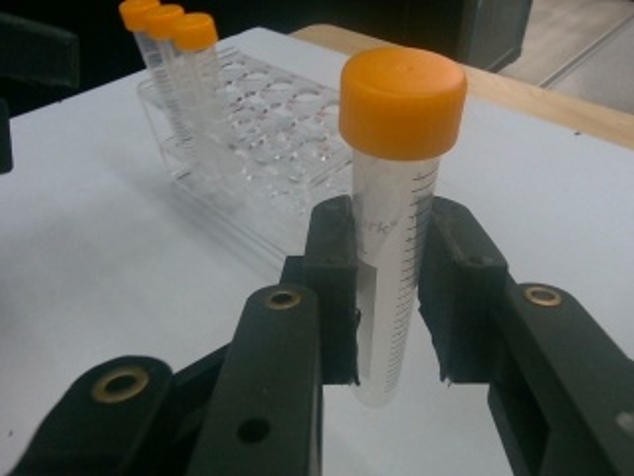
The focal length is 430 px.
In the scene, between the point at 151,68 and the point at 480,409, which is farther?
the point at 151,68

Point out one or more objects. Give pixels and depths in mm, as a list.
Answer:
- orange cap (403, 108): 57 mm

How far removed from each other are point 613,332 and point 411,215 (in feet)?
0.646

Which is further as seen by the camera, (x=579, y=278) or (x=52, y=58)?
(x=579, y=278)

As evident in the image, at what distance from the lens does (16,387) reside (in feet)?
0.716

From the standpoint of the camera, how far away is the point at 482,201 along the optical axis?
0.285 m

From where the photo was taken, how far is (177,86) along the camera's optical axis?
0.828 ft

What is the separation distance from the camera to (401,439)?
18.3 centimetres

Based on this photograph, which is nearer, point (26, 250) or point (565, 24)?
point (26, 250)

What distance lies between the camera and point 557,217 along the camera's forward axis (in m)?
0.268

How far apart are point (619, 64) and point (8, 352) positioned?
248.4 cm

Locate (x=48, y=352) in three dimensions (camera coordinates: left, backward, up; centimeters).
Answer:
(13.5, -23.1, -5.8)

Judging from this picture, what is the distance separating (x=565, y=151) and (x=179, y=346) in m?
0.304

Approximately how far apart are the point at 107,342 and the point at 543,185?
11.39 inches

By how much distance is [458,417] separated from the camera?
0.610 ft

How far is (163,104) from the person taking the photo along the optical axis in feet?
0.884

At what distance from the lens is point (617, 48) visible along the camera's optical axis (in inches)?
80.62

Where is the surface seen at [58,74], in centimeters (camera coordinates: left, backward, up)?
(11.6, -20.5, 7.4)
